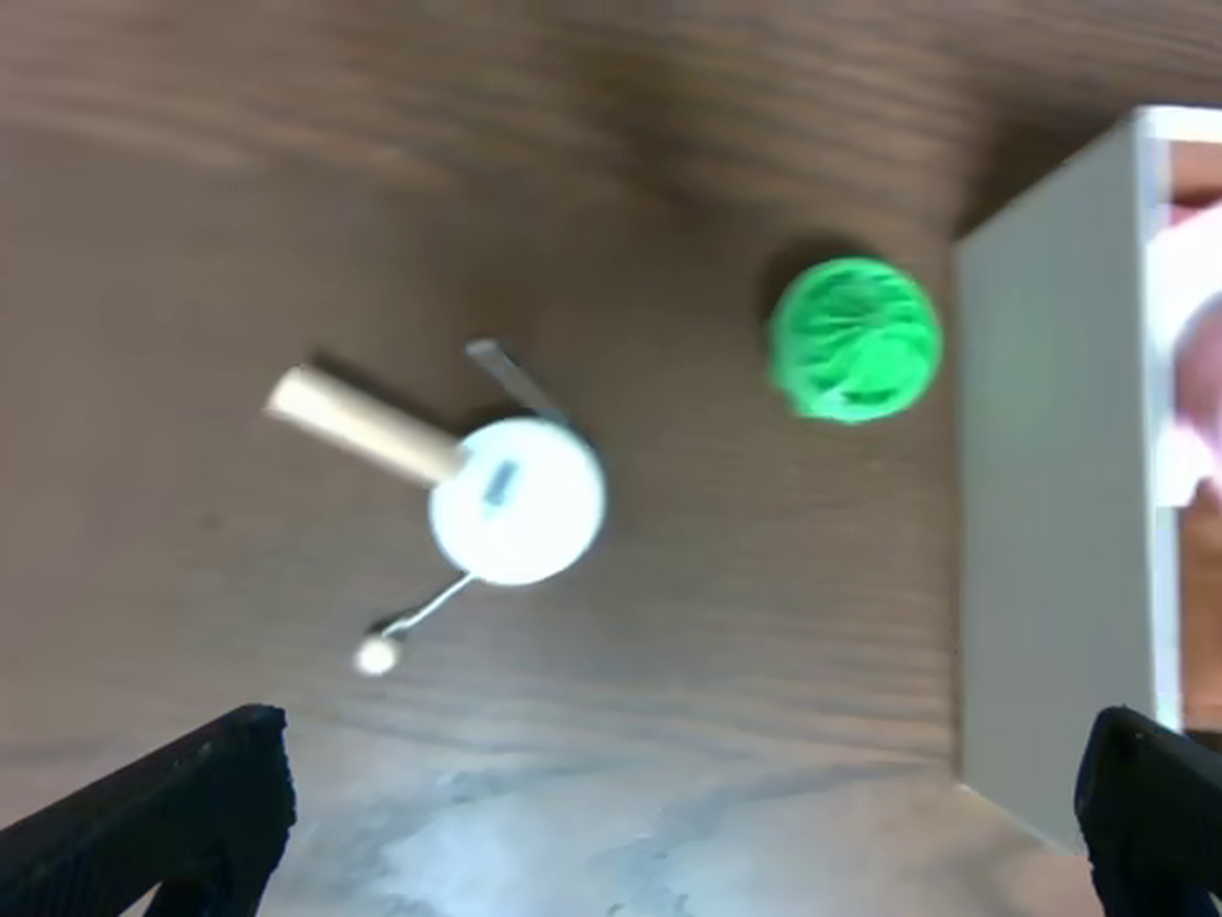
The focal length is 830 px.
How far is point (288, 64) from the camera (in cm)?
26.9
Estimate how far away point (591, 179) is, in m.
0.278
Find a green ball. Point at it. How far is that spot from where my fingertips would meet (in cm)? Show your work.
Where the fingertips would meet: pixel (665, 753), depth ~ 9.5 cm
Green ball: pixel (856, 334), depth ~ 25.8 cm
Forward = object depth - fingertip depth = 25.8 - 9.5 = 16.3 cm
Right of the fingertips ~ 5.8 cm
Down from the fingertips ~ -7.3 cm
Distance = sqrt(forward**2 + right**2 + down**2) = sqrt(16.3**2 + 5.8**2 + (-7.3)**2) = 18.8 cm
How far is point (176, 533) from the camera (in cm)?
25.2
